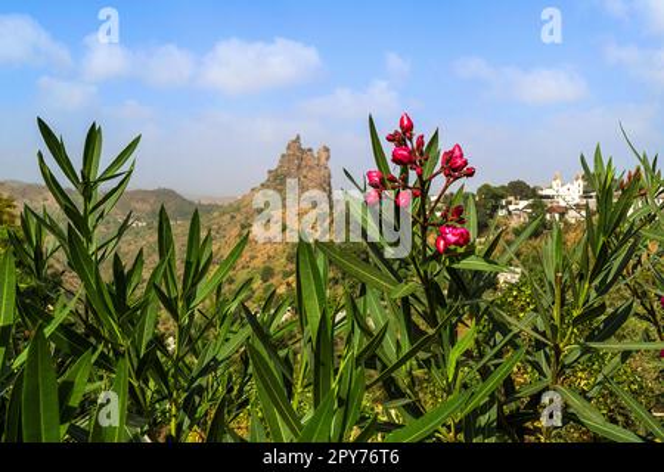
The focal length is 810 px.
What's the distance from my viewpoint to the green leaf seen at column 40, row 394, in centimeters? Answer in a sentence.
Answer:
In this image, the depth of the green leaf seen at column 40, row 394 is roughly 69.7 cm.
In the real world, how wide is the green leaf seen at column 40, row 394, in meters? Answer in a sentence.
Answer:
Measured across, the green leaf seen at column 40, row 394 comes to 0.029 m.
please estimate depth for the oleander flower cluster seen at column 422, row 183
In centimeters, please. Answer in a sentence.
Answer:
From the lens, the oleander flower cluster seen at column 422, row 183 is about 99.3 cm away.
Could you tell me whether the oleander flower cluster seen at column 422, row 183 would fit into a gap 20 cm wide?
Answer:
Yes
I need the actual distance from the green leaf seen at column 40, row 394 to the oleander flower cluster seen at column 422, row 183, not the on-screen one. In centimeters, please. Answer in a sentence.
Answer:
The green leaf seen at column 40, row 394 and the oleander flower cluster seen at column 422, row 183 are 51.0 cm apart.
